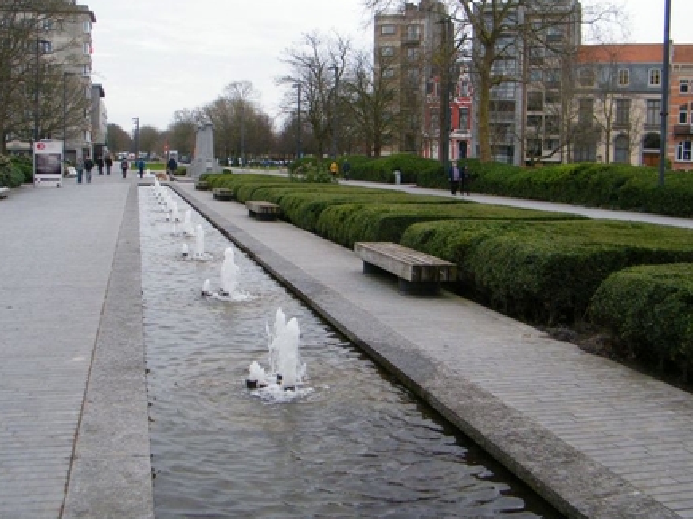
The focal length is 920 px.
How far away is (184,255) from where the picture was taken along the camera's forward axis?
15.1 metres

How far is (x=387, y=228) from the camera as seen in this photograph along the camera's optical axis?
550 inches

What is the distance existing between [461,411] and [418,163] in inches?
1684

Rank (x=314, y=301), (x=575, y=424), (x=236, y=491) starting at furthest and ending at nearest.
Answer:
1. (x=314, y=301)
2. (x=575, y=424)
3. (x=236, y=491)

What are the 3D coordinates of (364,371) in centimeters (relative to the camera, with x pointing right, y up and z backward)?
(14, -88, -727)

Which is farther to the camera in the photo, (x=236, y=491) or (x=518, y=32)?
(x=518, y=32)

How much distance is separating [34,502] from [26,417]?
4.71 ft

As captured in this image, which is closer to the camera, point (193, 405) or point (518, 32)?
point (193, 405)

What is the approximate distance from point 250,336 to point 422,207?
763cm

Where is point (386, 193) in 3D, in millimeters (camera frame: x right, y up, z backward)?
(981, 1630, -22751)

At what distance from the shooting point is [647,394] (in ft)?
21.1

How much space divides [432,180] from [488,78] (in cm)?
706

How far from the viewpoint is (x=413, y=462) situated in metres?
5.21

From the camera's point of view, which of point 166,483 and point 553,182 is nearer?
point 166,483

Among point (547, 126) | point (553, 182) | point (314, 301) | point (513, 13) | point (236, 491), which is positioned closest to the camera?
point (236, 491)

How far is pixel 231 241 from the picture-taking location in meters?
17.8

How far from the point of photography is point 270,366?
7.22 meters

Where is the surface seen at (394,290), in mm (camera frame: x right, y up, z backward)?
(580, -377, -11227)

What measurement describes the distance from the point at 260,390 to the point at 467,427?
5.44 ft

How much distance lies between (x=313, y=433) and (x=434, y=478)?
0.97m

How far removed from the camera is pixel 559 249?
884cm

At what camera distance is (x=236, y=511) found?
4471 millimetres

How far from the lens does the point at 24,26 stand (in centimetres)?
4248
